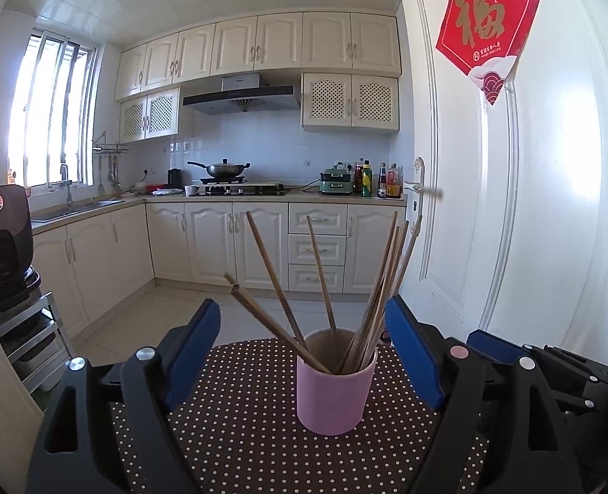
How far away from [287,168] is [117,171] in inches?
66.48

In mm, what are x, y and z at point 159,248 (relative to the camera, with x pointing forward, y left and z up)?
(1940, 1190, -21)

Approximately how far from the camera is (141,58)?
1.612 metres

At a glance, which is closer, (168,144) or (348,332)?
(348,332)

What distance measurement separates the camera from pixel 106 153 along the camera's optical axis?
1.809 meters

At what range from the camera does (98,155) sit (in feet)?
5.665

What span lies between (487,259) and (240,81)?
6.587 ft

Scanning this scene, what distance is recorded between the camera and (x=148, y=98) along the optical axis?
1825 millimetres

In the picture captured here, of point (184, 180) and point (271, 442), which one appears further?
point (184, 180)

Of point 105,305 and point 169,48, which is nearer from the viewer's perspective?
point 105,305

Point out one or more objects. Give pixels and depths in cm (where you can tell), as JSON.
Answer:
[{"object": "pink cup", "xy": [335, 398], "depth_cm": 22.0}, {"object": "white door", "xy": [533, 224]}, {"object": "dark rice cooker", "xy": [0, 241]}, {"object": "round dotted table", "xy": [237, 436], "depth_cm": 23.6}]

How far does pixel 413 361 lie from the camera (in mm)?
89

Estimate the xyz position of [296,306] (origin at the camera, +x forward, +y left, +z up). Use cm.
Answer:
(183.4, 5.1, -42.6)

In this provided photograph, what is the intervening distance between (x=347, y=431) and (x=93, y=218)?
69.51 inches

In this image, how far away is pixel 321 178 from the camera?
6.090 feet

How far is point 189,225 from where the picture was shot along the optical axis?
186.0cm

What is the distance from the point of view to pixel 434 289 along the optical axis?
670 mm

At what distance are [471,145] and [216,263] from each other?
6.028ft
